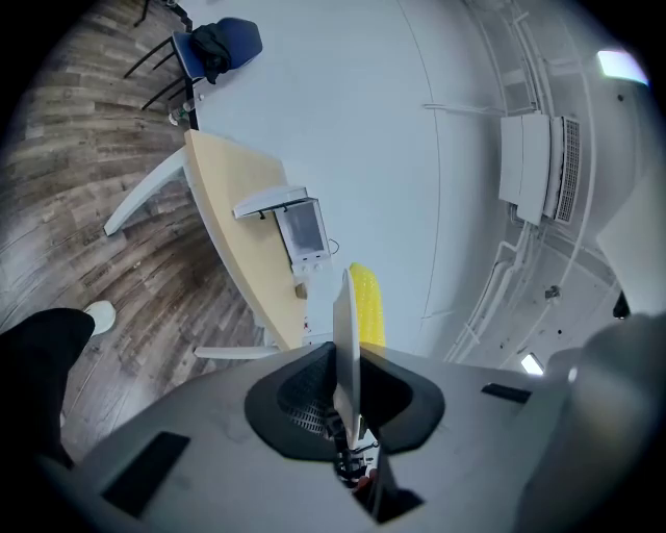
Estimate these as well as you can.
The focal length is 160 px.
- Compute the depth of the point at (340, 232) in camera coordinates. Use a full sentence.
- Looking through the camera, the point at (340, 232) is about 4.4 ft away.
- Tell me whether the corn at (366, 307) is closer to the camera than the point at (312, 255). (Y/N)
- Y.
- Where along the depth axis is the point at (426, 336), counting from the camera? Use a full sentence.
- From the viewpoint of this photo, the point at (426, 336) is 7.6 ft away.
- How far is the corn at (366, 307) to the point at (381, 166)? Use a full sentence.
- The point at (381, 166) lies at a distance from the corn at (366, 307) of about 4.3 ft.
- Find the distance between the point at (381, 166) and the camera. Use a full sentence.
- The photo places the point at (381, 166) at a depth of 3.5 ft.
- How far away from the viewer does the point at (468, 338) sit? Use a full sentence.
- The point at (468, 338) has a depth from the camera of 5.6 ft.
